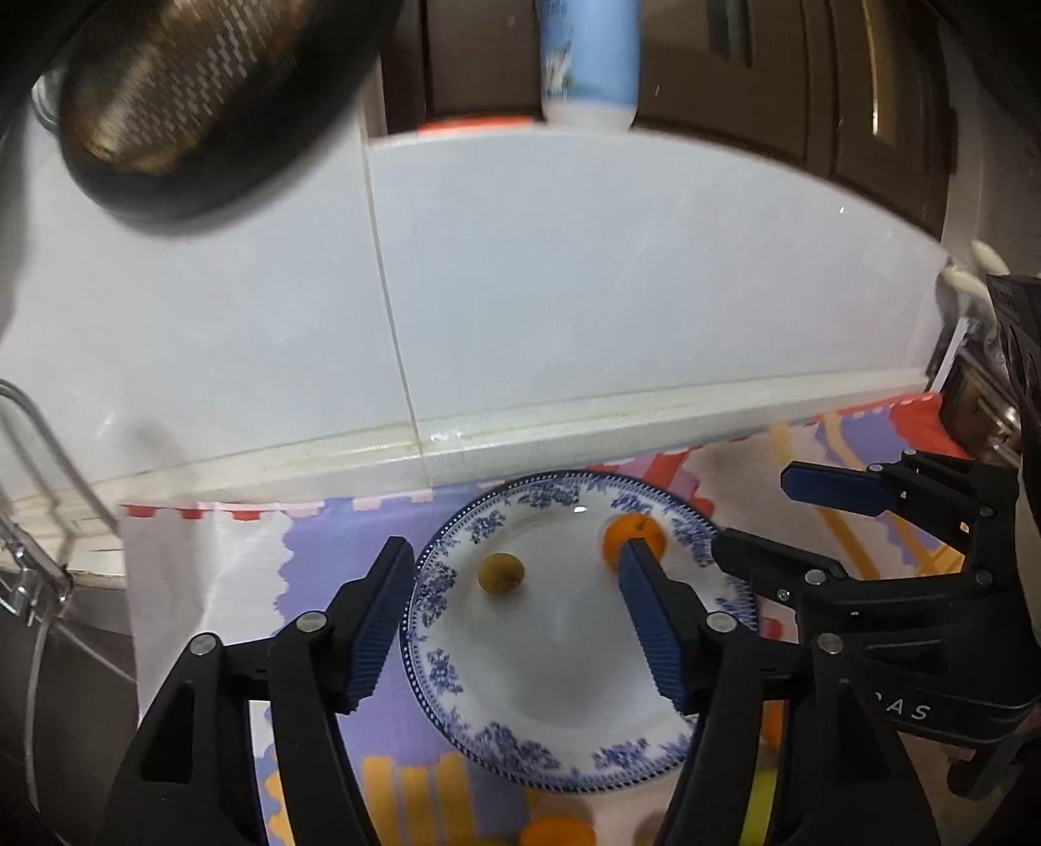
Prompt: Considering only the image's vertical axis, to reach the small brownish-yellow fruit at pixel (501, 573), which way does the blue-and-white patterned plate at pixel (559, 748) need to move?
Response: Up

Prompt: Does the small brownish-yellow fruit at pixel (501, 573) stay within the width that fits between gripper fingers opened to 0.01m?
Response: No

